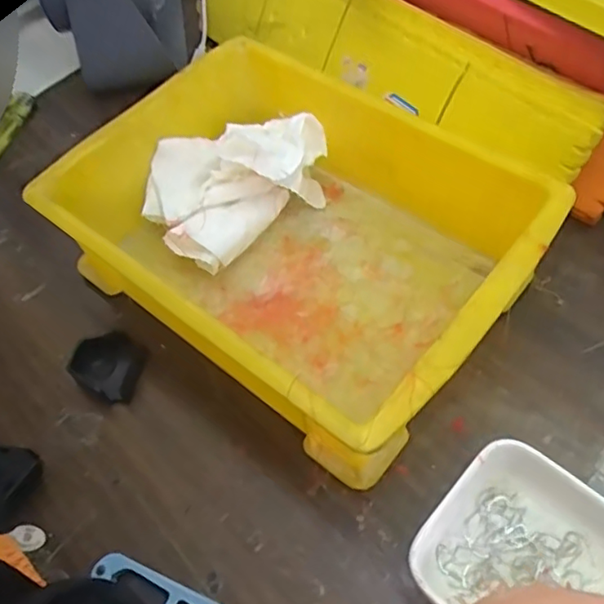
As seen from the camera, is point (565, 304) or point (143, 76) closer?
point (565, 304)

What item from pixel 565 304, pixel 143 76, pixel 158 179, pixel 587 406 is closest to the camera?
pixel 587 406

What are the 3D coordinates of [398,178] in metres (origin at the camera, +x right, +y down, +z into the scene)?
(0.061, -0.078, 0.382)

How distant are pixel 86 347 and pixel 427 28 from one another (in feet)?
0.944

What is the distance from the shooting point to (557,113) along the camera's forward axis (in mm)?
343

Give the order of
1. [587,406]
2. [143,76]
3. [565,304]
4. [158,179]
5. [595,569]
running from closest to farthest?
[595,569]
[587,406]
[565,304]
[158,179]
[143,76]

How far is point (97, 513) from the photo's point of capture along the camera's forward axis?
0.311 meters

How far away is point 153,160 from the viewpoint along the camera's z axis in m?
0.385

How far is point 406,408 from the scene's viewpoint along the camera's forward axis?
0.249 meters

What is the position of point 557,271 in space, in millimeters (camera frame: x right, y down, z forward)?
(154, -18, 364)

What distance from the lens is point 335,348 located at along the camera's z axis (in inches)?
13.57

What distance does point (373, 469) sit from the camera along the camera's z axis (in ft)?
0.992

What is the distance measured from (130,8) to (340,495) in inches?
14.02

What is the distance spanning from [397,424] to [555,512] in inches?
3.94

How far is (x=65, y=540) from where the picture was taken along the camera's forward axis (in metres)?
0.306

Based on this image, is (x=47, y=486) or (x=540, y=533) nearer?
(x=540, y=533)

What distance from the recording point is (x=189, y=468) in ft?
1.052

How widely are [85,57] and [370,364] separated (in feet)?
1.038

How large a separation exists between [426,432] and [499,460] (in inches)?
1.80

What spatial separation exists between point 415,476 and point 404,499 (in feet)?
0.043

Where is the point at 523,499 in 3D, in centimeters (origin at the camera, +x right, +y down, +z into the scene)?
(10.6, 9.4, 28.8)

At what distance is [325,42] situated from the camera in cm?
43.3

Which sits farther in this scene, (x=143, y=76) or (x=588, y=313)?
(x=143, y=76)
